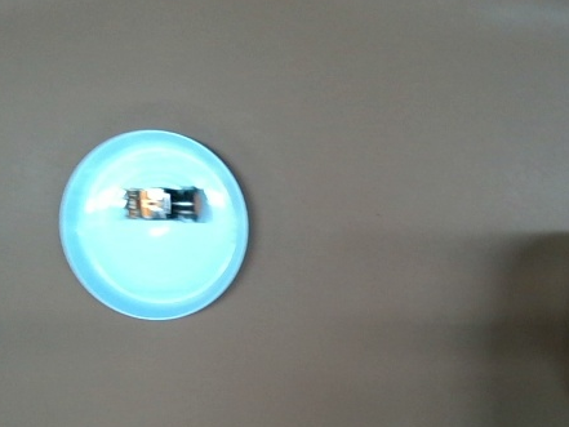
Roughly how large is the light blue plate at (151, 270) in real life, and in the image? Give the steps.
Actual size ≈ 18.5 cm
Opposite edges: (154, 130), (154, 319)
Apparent size = 319 − 130 = 189 px
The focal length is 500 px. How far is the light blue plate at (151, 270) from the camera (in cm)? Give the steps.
Depth = focal length × actual size / apparent size = 500 × 18.5 / 189 = 48.9 cm
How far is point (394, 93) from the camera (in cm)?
48.1
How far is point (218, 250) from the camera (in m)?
0.500
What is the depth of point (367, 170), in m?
0.492
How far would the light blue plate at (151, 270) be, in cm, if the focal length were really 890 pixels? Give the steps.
Depth = focal length × actual size / apparent size = 890 × 18.5 / 189 = 87.1 cm
